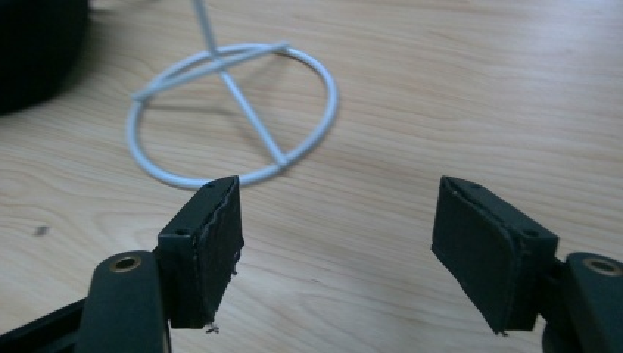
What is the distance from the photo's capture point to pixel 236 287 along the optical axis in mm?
138

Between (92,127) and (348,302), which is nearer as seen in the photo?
(348,302)

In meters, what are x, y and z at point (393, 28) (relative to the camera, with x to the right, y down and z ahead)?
(0.066, -0.119, 0.256)

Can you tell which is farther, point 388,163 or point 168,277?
point 388,163

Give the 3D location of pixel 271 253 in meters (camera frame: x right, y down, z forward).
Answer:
(-0.018, 0.035, 0.146)

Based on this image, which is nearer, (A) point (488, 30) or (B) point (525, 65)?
(B) point (525, 65)

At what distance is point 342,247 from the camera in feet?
0.48

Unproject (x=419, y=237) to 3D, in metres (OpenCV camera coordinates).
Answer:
(0.049, 0.028, 0.146)

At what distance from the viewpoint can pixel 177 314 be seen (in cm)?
6.8

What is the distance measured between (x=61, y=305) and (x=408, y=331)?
148 mm

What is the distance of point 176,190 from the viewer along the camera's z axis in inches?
6.78

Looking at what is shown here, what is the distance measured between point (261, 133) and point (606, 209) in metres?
0.17

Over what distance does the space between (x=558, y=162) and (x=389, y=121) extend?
90 millimetres

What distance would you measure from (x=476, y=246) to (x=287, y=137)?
131mm

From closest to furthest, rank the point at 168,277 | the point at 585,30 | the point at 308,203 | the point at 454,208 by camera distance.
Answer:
the point at 168,277 → the point at 454,208 → the point at 308,203 → the point at 585,30

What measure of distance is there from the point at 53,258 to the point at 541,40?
33.3 cm

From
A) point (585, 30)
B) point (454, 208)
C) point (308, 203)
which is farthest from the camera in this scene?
point (585, 30)

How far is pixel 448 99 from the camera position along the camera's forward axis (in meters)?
0.20

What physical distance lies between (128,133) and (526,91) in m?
0.25

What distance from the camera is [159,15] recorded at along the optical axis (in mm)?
301

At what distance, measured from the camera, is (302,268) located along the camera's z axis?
5.54 inches

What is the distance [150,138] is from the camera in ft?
0.65

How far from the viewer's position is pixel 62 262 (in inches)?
5.95
